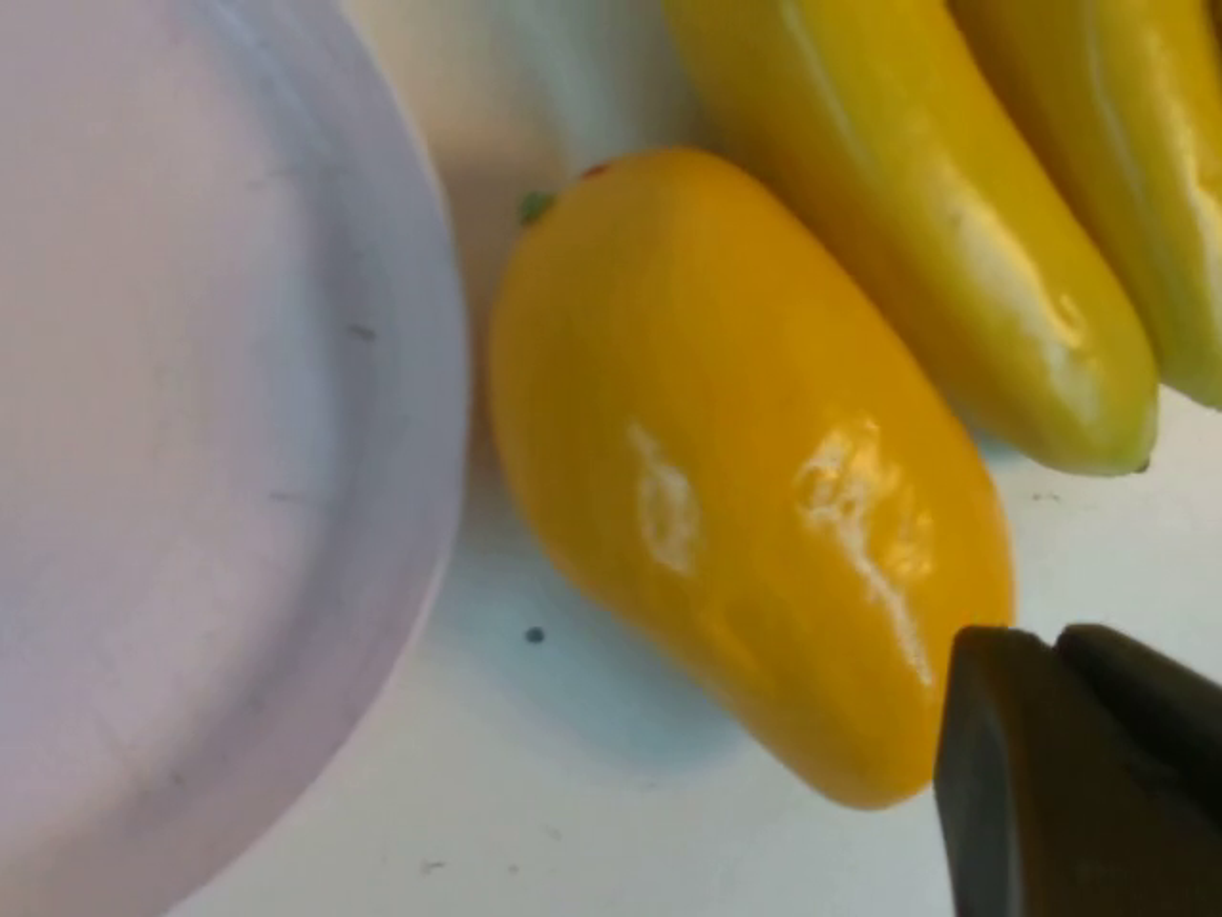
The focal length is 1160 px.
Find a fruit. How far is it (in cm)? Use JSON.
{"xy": [736, 459], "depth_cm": 16.1}
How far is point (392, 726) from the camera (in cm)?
20.7
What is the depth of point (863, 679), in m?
0.170
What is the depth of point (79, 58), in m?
0.179
